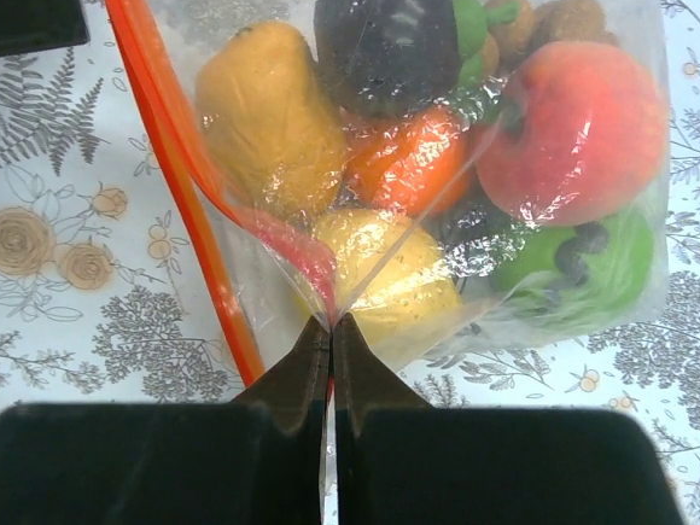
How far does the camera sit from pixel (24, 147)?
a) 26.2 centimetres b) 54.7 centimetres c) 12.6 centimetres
a
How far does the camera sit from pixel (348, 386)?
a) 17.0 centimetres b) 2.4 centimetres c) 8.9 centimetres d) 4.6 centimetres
c
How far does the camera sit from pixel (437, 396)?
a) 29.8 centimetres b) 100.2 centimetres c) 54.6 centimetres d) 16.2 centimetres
a
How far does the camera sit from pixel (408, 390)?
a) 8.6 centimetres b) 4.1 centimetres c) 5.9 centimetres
a
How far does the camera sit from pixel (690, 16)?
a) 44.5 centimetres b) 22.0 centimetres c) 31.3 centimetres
c
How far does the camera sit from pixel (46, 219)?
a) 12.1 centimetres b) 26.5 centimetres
b
